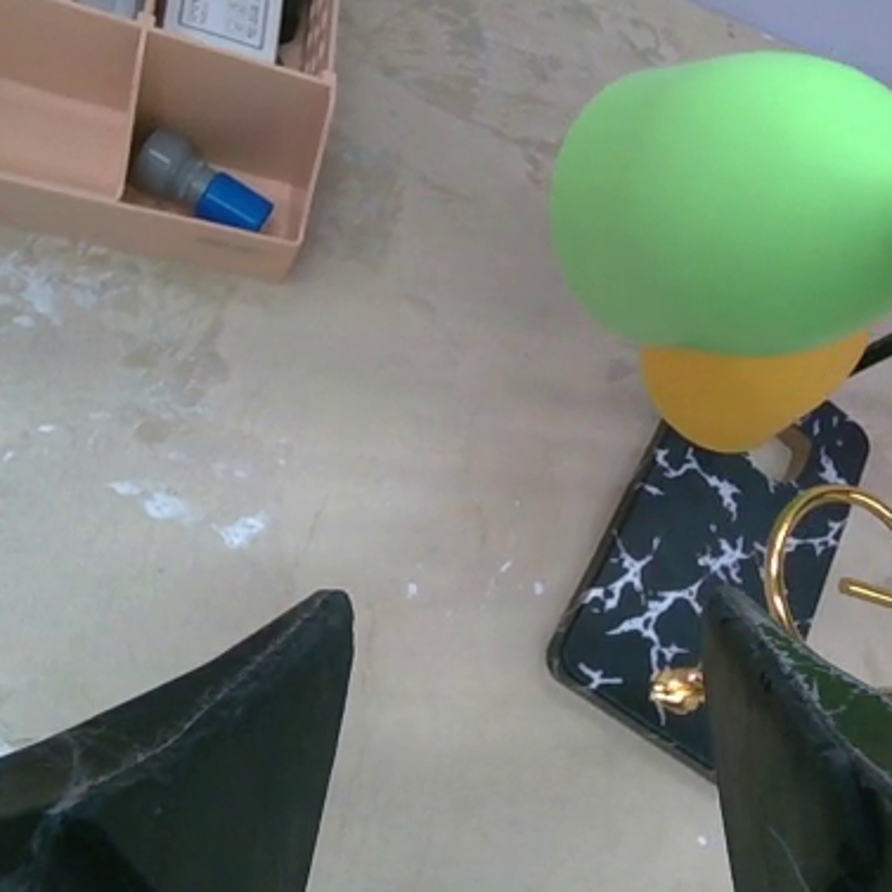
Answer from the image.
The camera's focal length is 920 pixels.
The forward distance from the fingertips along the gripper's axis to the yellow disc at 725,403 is 0.202 m.
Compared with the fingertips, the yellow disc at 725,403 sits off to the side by 0.073 m to the right.
